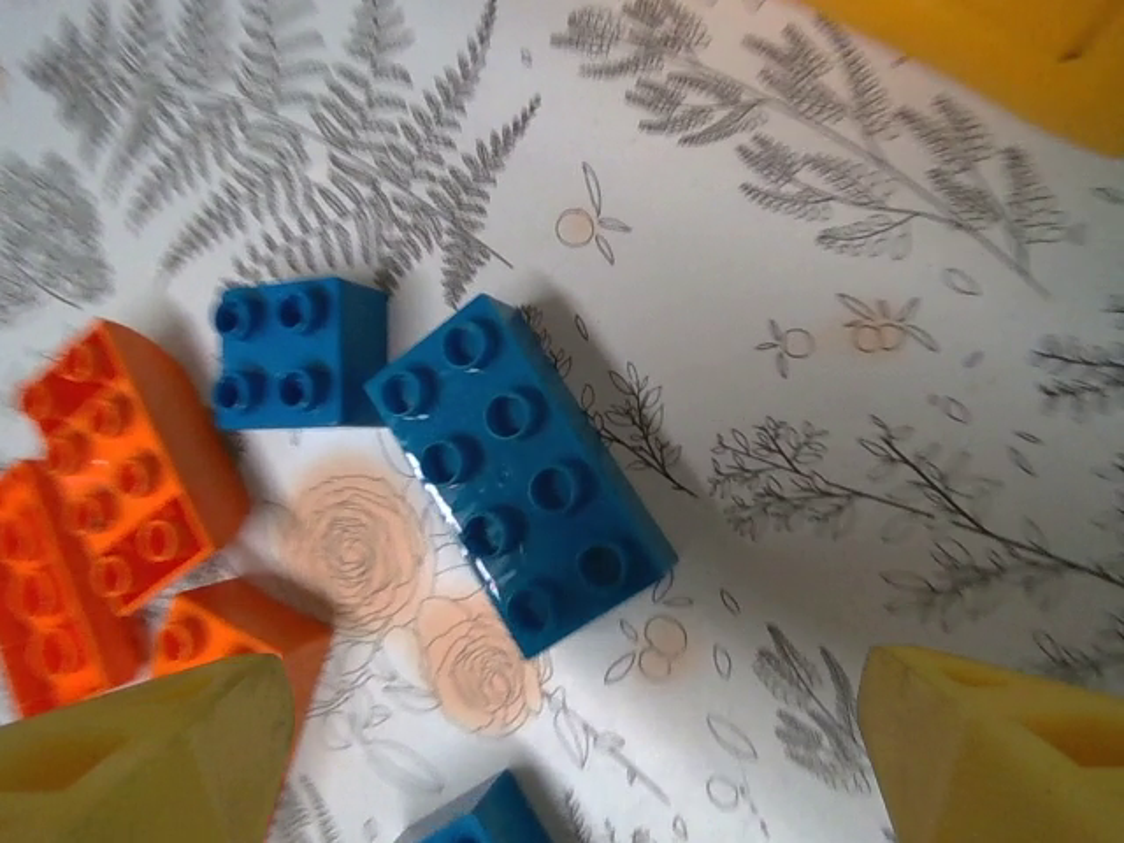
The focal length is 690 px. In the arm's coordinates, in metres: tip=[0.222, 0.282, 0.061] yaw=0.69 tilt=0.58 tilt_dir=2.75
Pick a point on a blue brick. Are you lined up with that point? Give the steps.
Blue brick: at (559, 536)
Where the gripper would land: (643, 608)
Error right in the image ≈ -0.011 m
Error up in the image ≈ 0.016 m
Image right, in the arm's axes = (cos(yaw), sin(yaw)) = (cos(0.69), sin(0.69)) = (0.771, 0.637)
Image up, in the arm's axes = (-sin(yaw), cos(yaw)) = (-0.637, 0.771)
Move = error right * image right + error up * image up = -0.011 * (0.771, 0.637) + 0.016 * (-0.637, 0.771) = (-0.019, 0.005) m
Goal = tip + move = (0.222, 0.282) + (-0.019, 0.005) = (0.203, 0.287) m
Distance to move = sqrt((-0.019)^2 + 0.005^2) = 0.01965 m
Lined up (within 0.02 m)? 0.01965 < 0.02, so yes
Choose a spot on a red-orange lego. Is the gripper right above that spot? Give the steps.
Red-orange lego: at (137, 457)
Where the gripper would land: (643, 608)
Error right in the image ≈ -0.112 m
Error up in the image ≈ 0.032 m
Image right, in the arm's axes = (cos(yaw), sin(yaw)) = (cos(0.69), sin(0.69)) = (0.771, 0.637)
Image up, in the arm's axes = (-sin(yaw), cos(yaw)) = (-0.637, 0.771)
Move = error right * image right + error up * image up = -0.112 * (0.771, 0.637) + 0.032 * (-0.637, 0.771) = (-0.107, -0.047) m
Goal = tip + move = (0.222, 0.282) + (-0.107, -0.047) = (0.115, 0.235) m
Distance to move = sqrt((-0.107)^2 + (-0.047)^2) = 0.117 m
Lined up (within 0.02 m)? 0.117 >= 0.02, so no
